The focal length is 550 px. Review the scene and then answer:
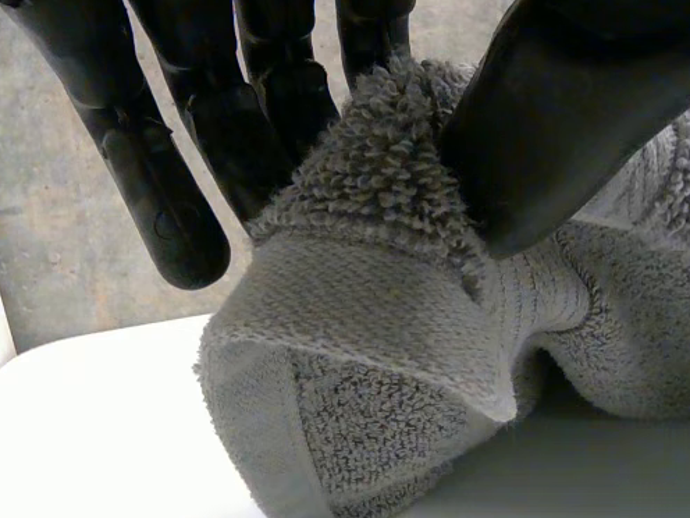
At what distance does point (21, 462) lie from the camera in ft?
1.065

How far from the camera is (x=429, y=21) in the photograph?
0.585 meters

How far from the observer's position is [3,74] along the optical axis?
0.522 meters

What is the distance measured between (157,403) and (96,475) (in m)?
0.084

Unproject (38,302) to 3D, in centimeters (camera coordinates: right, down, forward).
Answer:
(-31.6, 4.5, 56.4)

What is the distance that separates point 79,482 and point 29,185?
35.6 centimetres

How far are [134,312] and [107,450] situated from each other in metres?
0.275

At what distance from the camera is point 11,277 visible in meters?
0.555

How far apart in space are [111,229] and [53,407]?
0.219 m

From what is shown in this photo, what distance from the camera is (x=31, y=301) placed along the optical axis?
563 millimetres

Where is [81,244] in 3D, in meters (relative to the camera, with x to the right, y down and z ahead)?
(-0.270, -0.015, 0.561)

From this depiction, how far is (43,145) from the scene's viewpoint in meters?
0.539

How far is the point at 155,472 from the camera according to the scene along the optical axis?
295mm

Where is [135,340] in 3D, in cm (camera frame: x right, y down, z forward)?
(-20.4, 7.9, 53.1)

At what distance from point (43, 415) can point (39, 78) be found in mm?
326

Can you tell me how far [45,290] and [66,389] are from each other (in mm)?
175

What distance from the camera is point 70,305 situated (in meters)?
0.570

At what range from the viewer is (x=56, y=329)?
0.570 metres
